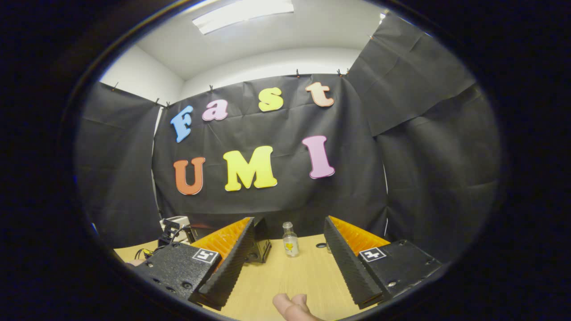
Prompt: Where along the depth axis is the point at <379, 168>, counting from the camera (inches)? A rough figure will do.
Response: 31 inches from the camera.

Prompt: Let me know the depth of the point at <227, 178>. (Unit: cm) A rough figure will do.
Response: It's roughly 90 centimeters from the lens.

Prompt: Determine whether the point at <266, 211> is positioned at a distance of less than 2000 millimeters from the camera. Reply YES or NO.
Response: YES

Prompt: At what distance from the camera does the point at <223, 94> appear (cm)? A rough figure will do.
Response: Maybe 104 centimeters.

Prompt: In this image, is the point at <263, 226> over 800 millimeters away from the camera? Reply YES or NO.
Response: NO

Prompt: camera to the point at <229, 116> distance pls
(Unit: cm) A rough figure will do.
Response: It's roughly 100 centimeters from the lens.

